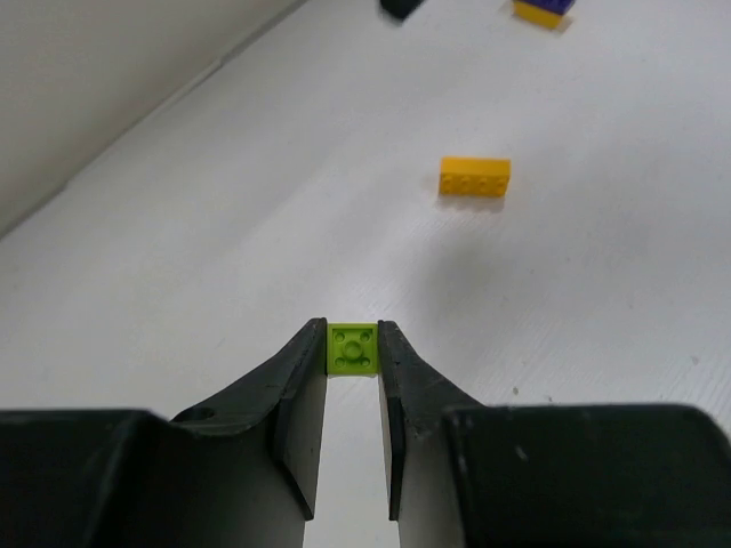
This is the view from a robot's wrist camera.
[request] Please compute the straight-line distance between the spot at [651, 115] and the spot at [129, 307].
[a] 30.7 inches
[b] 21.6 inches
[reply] [b]
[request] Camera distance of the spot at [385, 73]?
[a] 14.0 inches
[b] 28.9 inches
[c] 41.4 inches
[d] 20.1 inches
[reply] [d]
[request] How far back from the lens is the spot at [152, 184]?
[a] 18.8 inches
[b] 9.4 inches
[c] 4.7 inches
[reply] [a]
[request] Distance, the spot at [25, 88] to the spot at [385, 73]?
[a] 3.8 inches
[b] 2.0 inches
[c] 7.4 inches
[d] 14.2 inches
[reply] [d]
